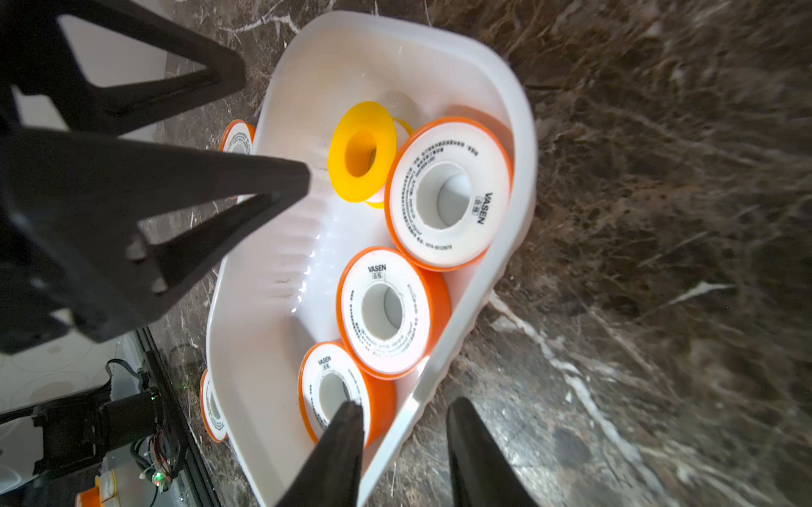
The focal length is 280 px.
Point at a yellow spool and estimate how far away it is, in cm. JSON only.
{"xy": [365, 138], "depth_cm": 18.1}
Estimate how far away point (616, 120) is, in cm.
12.5
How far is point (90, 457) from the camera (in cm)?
37.5
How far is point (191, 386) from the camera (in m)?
0.404
